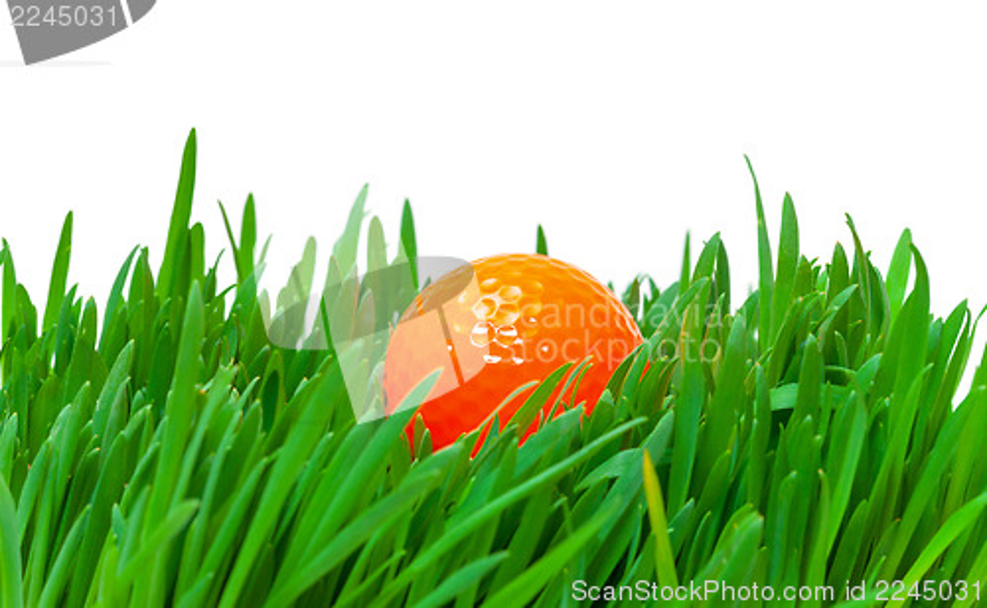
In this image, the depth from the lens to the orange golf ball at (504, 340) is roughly 0.278 meters.
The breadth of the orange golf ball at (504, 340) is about 0.041 meters.
